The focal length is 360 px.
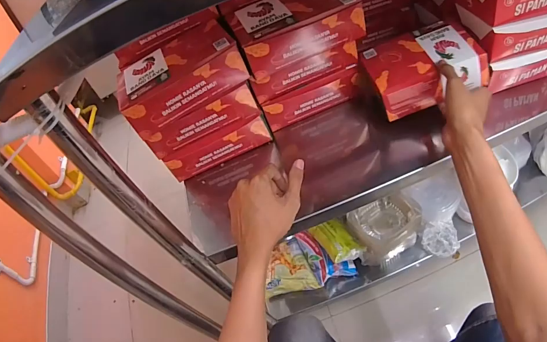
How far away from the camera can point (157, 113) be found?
0.45 m

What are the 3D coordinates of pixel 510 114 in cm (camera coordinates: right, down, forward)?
(42.7, -10.7, 54.5)

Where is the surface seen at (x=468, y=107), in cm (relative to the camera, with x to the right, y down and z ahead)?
(23.4, -7.8, 38.4)

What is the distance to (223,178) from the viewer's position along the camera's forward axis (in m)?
0.60

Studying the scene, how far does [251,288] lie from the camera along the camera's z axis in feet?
1.32

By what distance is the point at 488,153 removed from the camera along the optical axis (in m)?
0.35

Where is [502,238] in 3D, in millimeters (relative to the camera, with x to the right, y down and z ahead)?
(234, 70, 311)

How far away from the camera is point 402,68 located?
0.47 metres

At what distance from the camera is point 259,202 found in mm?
443

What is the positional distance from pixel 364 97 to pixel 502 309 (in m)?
0.40

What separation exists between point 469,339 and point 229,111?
0.55 m

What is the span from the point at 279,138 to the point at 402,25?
1.099 ft

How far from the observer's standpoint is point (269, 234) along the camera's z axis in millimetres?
439

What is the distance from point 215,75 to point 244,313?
0.959 feet

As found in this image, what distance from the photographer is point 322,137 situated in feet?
2.05

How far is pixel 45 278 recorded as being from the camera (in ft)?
3.45
